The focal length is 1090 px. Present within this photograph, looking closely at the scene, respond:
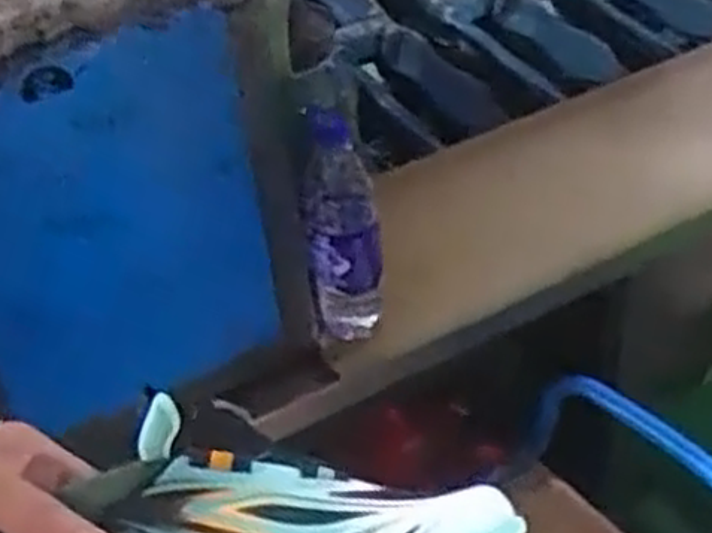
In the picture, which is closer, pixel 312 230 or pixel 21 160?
pixel 21 160

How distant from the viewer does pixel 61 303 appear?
2.812ft

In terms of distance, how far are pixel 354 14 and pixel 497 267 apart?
0.58 m

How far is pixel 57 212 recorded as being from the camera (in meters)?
0.82

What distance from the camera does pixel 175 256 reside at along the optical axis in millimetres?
893

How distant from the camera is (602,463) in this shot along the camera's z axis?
1.80m

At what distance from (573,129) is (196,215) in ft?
1.70

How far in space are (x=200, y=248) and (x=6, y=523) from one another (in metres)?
0.52

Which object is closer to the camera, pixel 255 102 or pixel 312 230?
pixel 255 102

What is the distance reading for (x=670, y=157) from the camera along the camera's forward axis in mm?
1181

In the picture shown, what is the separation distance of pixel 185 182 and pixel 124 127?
7.2 centimetres

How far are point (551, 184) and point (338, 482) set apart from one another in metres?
0.80

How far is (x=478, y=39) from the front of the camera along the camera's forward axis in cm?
158.0

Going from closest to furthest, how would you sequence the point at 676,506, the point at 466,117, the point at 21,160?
the point at 21,160 < the point at 466,117 < the point at 676,506

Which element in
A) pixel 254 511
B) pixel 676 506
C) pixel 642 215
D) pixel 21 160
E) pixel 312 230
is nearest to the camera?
pixel 254 511

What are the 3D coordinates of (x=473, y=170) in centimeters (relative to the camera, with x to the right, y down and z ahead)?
(13.0, -10.5, 119.9)

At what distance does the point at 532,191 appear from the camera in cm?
118.0

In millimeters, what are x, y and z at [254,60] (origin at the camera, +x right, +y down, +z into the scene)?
(-74, -150, 805)

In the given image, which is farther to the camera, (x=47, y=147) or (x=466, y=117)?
(x=466, y=117)

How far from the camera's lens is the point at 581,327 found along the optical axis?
128.2cm

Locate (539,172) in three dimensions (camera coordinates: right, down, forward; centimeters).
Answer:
(20.1, -10.3, 119.0)

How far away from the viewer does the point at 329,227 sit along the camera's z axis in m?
0.96

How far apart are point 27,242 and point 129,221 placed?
8.0cm
